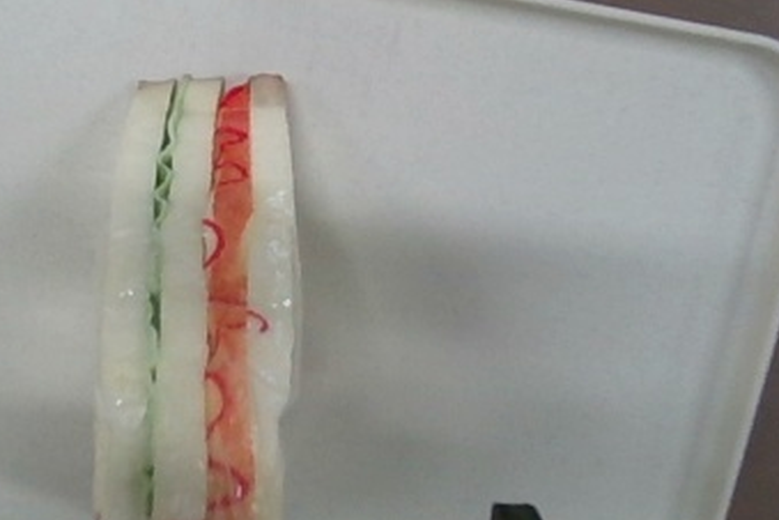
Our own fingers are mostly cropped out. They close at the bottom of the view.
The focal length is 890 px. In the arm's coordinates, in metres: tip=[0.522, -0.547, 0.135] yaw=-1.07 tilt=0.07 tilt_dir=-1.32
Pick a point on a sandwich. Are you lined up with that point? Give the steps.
Sandwich: at (194, 334)
Going straight down, the gripper lands at: (233, 409)
Offset right in the image ≈ -0.009 m
Offset up in the image ≈ 0.017 m
Image right, in the arm's axes = (cos(yaw), sin(yaw)) = (cos(-1.07), sin(-1.07)) = (0.480, -0.877)
Image up, in the arm's axes = (-sin(yaw), cos(yaw)) = (0.877, 0.480)
Move = offset right × image right + offset up × image up = -0.009 × (0.480, -0.877) + 0.017 × (0.877, 0.480) = (0.011, 0.016) m
Target = tip + move = (0.522, -0.547) + (0.011, 0.016) = (0.533, -0.531) m
Distance to move = √(0.011² + 0.016²) = 0.019 m
Lined up (within 0.02 m)? 0.019 < 0.02, so yes
